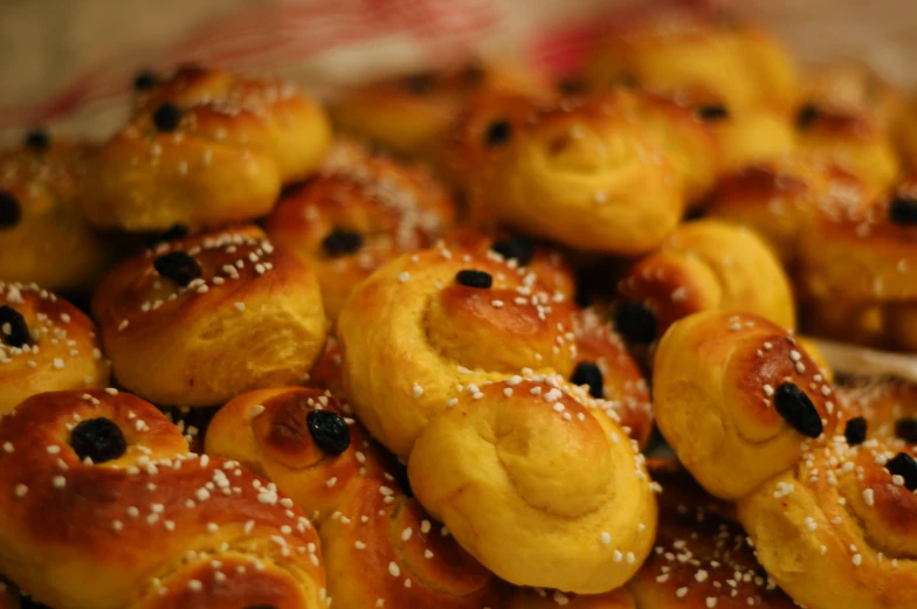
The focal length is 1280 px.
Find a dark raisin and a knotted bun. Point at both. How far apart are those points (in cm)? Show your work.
Dark raisin: pixel (798, 409), depth ≈ 29.1 cm
Knotted bun: pixel (350, 502), depth ≈ 29.0 cm
Gap in the image plane ≈ 10.4 cm
Depth gap = 29.1 − 29.0 = 0.1 cm
Total distance = √(gap in the image plane² + depth gap²) = √(10.4² + 0.1²) = 10.4 cm
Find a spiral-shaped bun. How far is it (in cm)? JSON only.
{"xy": [537, 488], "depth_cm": 27.7}
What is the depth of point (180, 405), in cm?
30.8
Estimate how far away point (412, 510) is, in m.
0.29
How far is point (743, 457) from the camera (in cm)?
29.5
